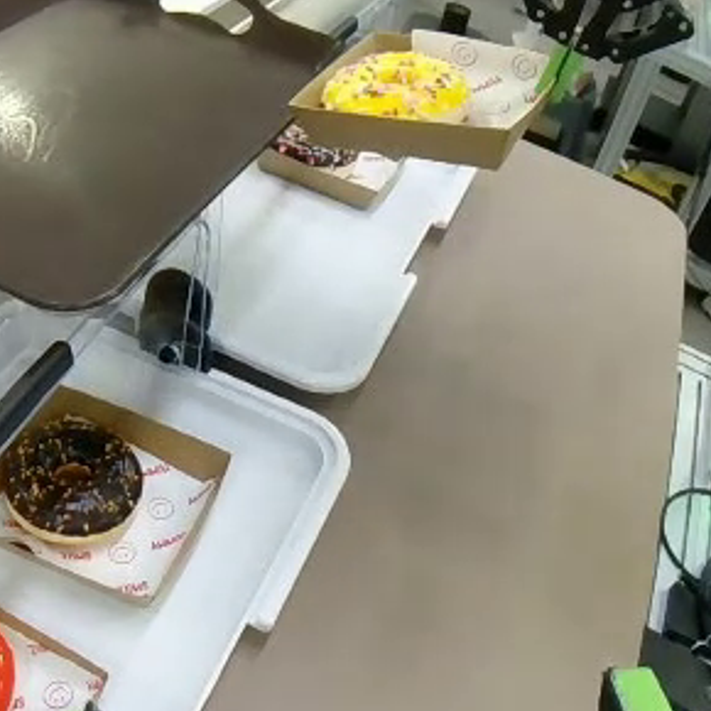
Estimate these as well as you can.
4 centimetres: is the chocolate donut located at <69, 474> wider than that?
Yep.
